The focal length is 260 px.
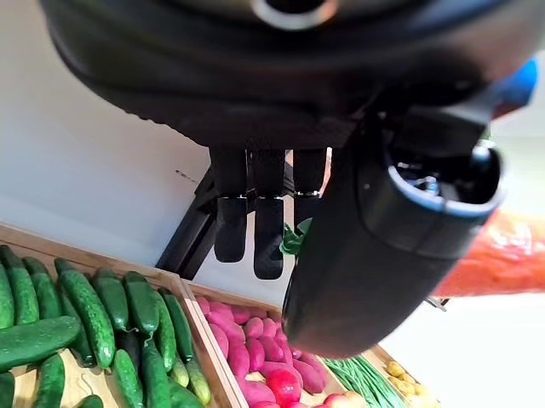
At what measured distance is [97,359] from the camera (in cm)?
35.0

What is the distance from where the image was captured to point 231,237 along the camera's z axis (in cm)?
16.2

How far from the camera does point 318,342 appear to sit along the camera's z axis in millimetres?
83

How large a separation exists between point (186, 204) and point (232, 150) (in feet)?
2.152

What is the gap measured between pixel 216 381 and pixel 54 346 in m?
0.230

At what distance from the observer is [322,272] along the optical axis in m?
0.064

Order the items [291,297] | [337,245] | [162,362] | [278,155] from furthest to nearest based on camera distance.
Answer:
[162,362], [278,155], [291,297], [337,245]

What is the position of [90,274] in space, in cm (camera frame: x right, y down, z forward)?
(-38.5, 11.5, 50.5)

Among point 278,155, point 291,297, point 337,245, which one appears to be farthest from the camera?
point 278,155

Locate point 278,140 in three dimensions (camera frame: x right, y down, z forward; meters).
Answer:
(-0.003, -0.024, 0.083)

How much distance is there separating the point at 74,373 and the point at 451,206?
0.463m

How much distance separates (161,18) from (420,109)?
0.149ft

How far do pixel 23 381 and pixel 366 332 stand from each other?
1.356 ft

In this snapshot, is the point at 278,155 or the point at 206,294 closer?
the point at 278,155

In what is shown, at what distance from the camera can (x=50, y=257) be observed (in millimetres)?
466

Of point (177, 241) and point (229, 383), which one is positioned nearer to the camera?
point (229, 383)

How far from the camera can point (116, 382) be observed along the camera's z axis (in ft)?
1.127

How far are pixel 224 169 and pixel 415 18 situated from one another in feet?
0.389

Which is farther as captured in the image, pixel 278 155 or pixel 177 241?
pixel 177 241

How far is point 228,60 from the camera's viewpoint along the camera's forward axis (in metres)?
0.045

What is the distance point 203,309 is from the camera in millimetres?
602

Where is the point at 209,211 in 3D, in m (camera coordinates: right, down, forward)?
(-0.220, -0.011, 0.734)

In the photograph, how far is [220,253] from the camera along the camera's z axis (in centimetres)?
16.7
